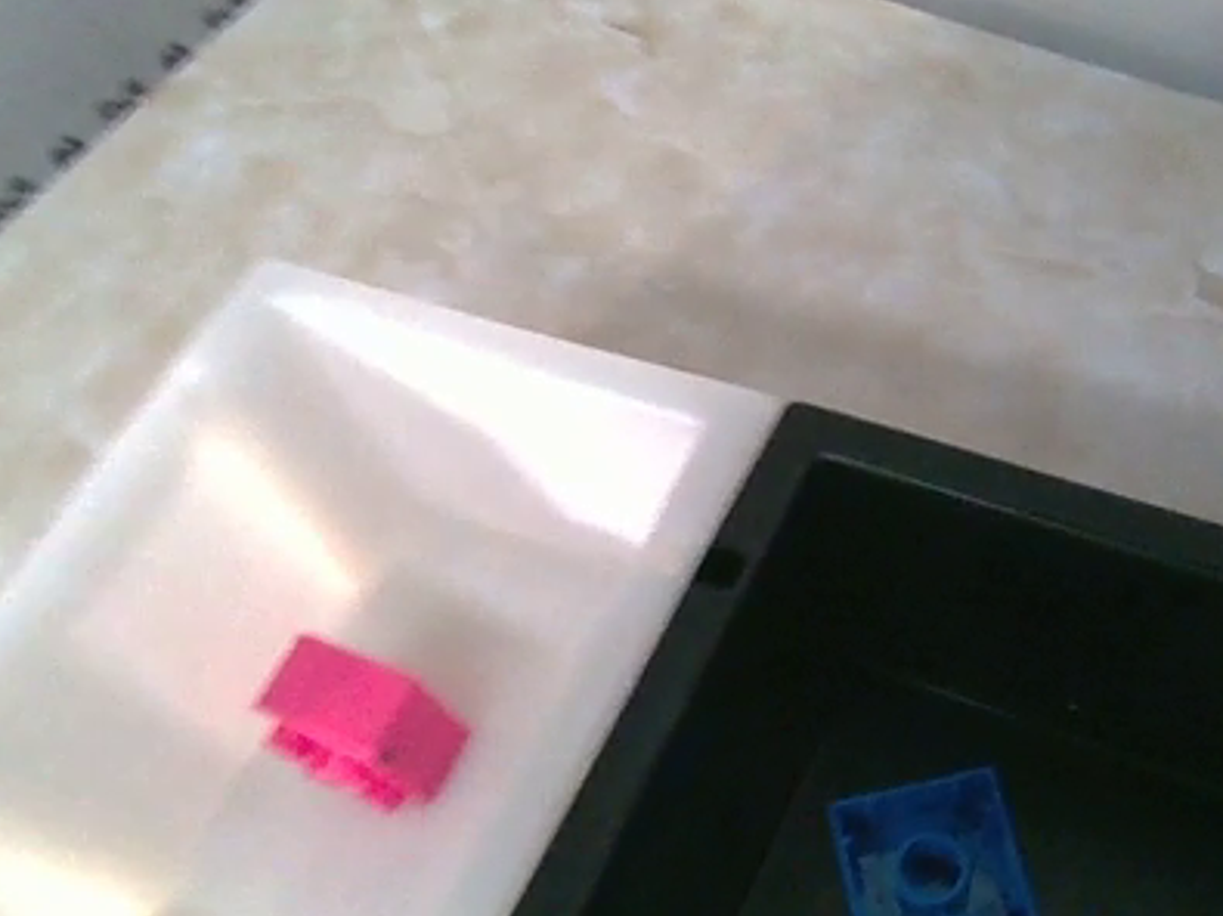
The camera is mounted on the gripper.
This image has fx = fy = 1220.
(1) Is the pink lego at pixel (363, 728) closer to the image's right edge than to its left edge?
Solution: no
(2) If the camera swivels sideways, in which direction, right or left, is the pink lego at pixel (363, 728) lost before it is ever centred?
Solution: right
